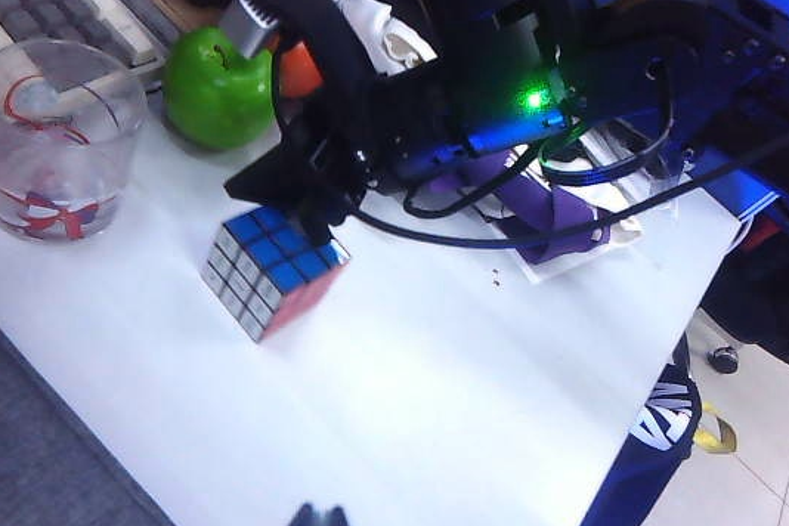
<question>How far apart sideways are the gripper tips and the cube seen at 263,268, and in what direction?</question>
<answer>6.1 cm to the left</answer>
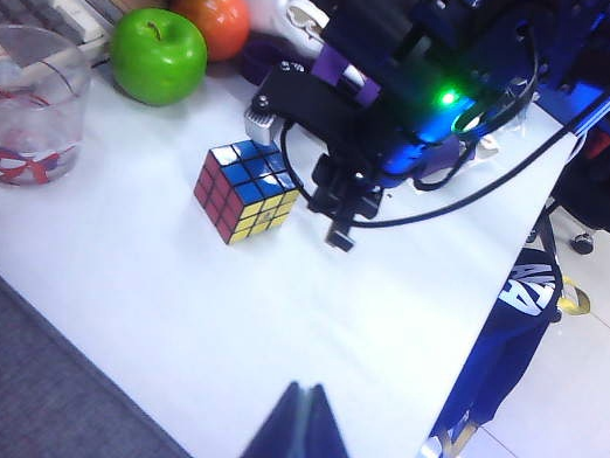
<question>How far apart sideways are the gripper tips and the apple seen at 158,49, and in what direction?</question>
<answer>15.8 cm to the left</answer>
